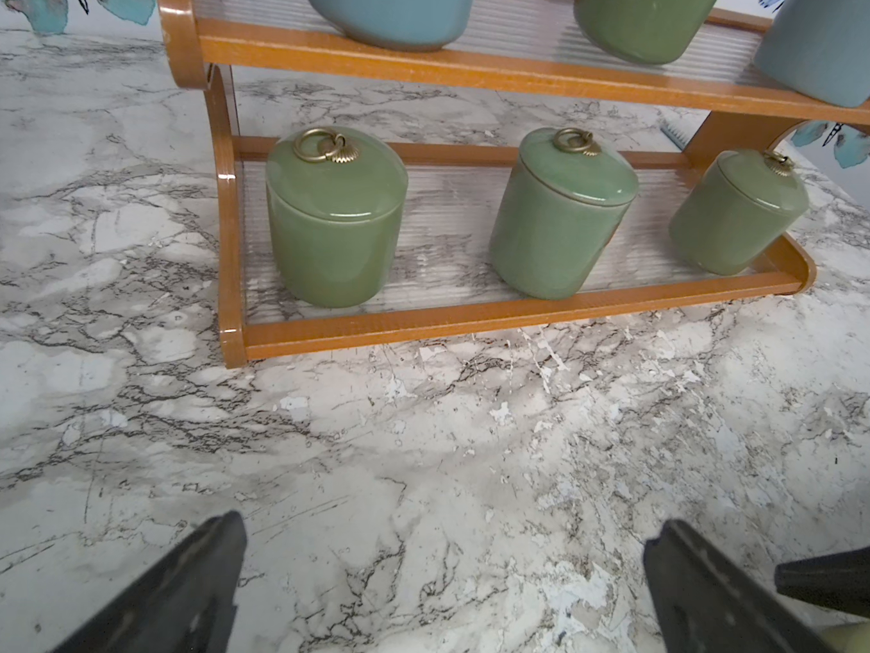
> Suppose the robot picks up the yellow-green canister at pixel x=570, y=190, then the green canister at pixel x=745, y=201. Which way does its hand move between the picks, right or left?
right
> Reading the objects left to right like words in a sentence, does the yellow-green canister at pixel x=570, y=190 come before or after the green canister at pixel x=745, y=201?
before
